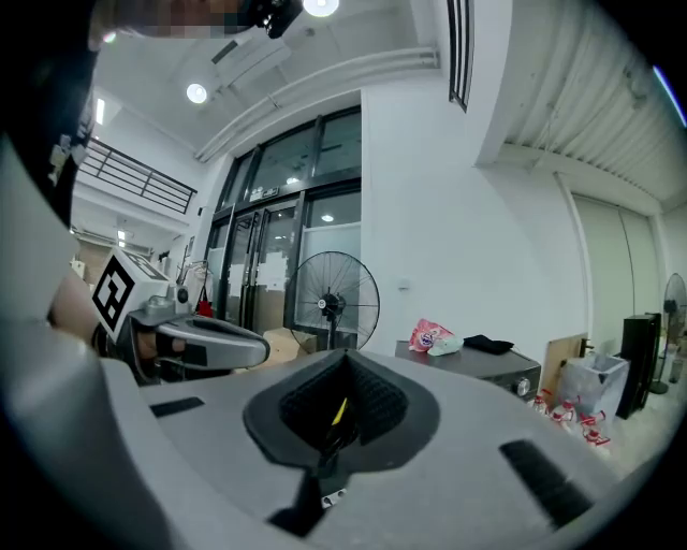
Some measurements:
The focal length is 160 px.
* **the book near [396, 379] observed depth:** Not in view.
* **machine pixel:** [484, 360]
